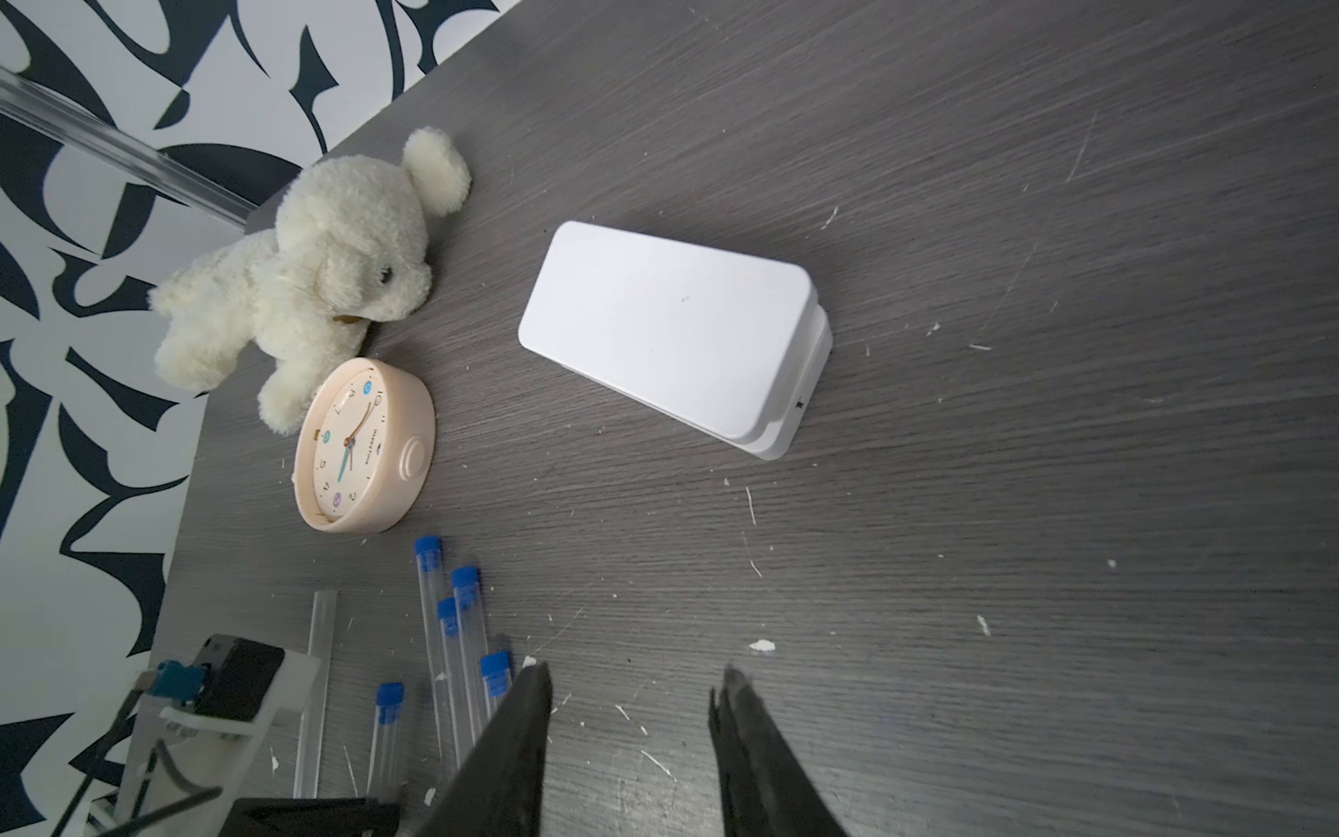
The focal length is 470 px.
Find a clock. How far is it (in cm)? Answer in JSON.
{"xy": [369, 425], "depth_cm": 34.3}
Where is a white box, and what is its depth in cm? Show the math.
Pixel: (694, 326)
Edges: (643, 402), (713, 249)
Span in the image = sqrt((713 - 643)**2 + (402 - 249)**2) = 168 px
Actual span ~ 6.6 cm
Distance from the camera = focal length * actual span / span in the image = 470 * 6.6 / 168 = 18.5 cm
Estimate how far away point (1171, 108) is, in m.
0.17
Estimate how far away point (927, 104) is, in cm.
21.4
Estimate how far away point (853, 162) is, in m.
0.23
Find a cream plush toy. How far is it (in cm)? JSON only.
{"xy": [295, 289], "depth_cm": 31.0}
